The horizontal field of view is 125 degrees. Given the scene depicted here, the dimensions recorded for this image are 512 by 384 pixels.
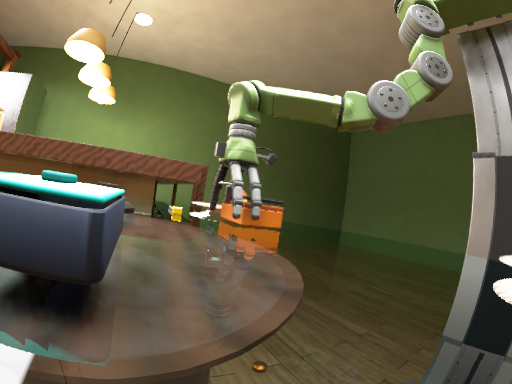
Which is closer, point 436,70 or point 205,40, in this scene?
point 436,70

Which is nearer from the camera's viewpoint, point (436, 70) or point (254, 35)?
point (436, 70)

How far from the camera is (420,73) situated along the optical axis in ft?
1.283

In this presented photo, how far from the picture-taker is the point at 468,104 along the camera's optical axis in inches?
113.79

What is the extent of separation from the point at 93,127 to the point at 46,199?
4275 millimetres

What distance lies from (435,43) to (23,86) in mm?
4287

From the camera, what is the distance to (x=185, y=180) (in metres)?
1.049

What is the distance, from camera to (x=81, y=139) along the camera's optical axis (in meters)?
3.229

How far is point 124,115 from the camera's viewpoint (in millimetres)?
3573

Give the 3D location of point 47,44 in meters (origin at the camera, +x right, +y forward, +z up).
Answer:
(-3.940, 2.554, 2.788)

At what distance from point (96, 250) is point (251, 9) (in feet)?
10.346

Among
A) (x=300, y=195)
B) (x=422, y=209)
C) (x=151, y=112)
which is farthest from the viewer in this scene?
(x=300, y=195)

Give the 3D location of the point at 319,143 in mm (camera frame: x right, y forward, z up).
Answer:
(1569, 5597, 1199)

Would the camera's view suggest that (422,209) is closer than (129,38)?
No

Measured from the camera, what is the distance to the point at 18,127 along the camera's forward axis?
2.058 metres

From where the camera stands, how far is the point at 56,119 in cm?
296.1

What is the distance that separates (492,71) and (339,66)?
133.29 inches

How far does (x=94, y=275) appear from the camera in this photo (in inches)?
3.05

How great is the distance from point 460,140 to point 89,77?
19.315 feet

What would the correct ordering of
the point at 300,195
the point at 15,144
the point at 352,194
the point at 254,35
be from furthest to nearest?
the point at 352,194 > the point at 300,195 > the point at 254,35 > the point at 15,144

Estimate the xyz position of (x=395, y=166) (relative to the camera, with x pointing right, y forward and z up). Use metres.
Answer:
(3.246, 4.802, 0.593)

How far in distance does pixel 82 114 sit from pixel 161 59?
174.0 centimetres

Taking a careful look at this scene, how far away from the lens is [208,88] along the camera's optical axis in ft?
14.014
